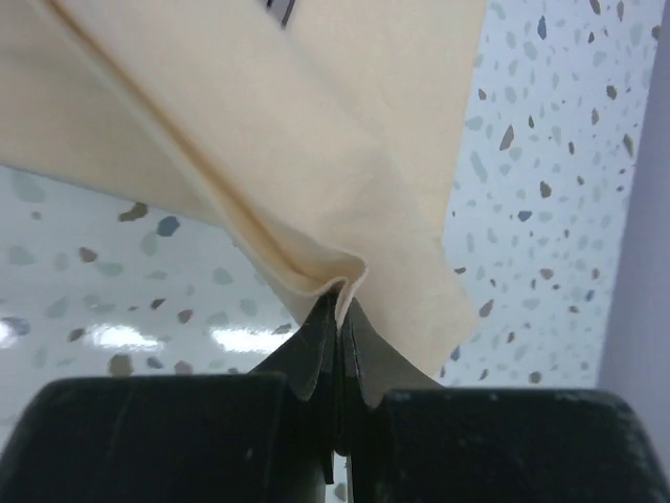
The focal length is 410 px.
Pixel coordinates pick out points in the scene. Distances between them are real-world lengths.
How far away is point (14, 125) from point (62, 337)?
13.2cm

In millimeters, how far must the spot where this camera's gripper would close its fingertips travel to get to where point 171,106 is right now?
163

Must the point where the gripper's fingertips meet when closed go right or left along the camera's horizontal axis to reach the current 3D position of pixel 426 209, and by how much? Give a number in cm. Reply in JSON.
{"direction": "right", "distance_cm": 7.5}

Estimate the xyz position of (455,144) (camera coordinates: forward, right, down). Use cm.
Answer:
(37.4, 10.2, -10.3)

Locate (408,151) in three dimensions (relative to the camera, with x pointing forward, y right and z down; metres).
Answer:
(0.354, 0.056, -0.092)

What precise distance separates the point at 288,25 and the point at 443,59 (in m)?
0.141

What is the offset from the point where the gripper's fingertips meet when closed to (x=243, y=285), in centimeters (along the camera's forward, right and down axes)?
(15.7, -7.3, 0.3)

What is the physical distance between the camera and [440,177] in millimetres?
369

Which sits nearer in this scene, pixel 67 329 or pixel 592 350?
pixel 67 329

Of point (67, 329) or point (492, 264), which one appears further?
point (492, 264)

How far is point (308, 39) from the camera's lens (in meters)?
0.310

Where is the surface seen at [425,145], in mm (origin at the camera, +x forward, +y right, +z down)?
(361, 72, -99)

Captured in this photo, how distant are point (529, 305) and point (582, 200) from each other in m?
0.134

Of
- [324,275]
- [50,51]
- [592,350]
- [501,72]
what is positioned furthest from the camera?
[592,350]

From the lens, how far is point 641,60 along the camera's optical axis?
1.544 ft

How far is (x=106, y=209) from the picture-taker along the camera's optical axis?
0.871 feet

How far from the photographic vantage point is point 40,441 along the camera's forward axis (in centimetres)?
3.1

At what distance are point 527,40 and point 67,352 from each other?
1.542 ft

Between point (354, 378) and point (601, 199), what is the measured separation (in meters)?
0.494

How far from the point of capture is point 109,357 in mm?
273

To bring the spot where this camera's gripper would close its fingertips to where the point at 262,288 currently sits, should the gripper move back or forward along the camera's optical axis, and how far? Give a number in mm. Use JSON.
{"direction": "forward", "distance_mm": 163}

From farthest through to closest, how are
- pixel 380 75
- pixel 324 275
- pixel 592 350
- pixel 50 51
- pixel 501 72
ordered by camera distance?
pixel 592 350, pixel 501 72, pixel 380 75, pixel 50 51, pixel 324 275

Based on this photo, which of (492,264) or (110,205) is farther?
(492,264)

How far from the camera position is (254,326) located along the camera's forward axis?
312 millimetres

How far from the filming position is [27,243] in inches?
9.83

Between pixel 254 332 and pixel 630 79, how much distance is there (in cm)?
49.9

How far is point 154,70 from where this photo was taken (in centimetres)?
23.1
